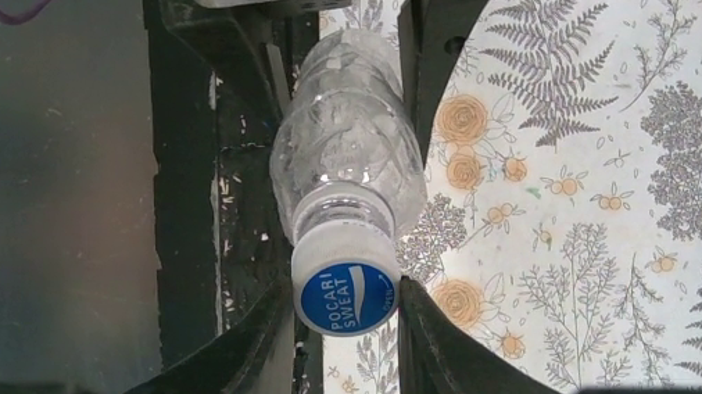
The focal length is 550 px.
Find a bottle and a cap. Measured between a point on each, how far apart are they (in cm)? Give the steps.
Bottle: at (346, 158), depth: about 17.8 cm
Cap: at (346, 269), depth: about 13.9 cm
Offset across the image: about 3.3 cm
Depth offset = 17.8 - 13.9 = 3.9 cm
Distance = sqrt(offset across the image^2 + depth offset^2) = sqrt(3.3^2 + 3.9^2) = 5.1 cm
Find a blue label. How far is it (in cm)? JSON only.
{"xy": [348, 297], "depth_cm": 14.3}
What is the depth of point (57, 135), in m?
0.473
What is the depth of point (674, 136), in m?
0.414
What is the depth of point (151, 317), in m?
0.467
